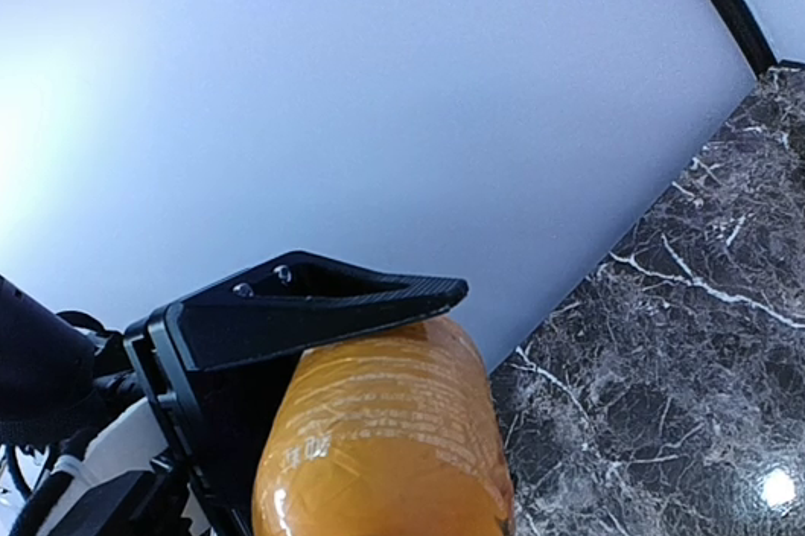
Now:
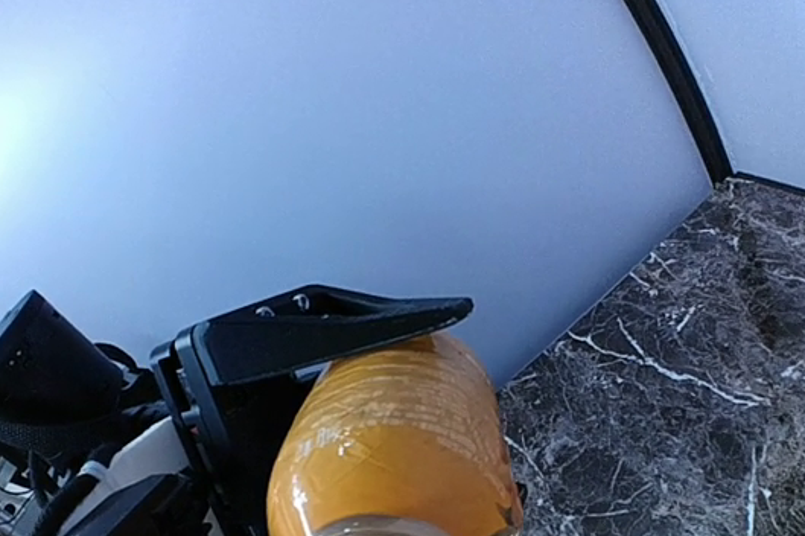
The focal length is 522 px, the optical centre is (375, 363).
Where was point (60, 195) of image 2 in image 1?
[56, 188]
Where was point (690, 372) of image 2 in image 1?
[742, 292]
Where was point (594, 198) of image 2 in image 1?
[623, 104]
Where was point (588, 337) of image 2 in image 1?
[631, 257]
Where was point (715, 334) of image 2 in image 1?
[769, 246]
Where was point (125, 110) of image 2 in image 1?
[102, 92]
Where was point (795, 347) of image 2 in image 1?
out of view
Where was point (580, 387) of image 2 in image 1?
[625, 315]
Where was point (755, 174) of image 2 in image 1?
[801, 61]
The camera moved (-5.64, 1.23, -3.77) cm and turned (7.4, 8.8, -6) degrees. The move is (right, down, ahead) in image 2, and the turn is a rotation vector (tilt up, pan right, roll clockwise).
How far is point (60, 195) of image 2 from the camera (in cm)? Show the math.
In image 1: (56, 188)
Lens distortion: too large to triangulate
Estimated depth: about 48.5 cm
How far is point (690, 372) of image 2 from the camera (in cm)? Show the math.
In image 1: (742, 292)
Lens distortion: too large to triangulate
Estimated depth: about 47.4 cm
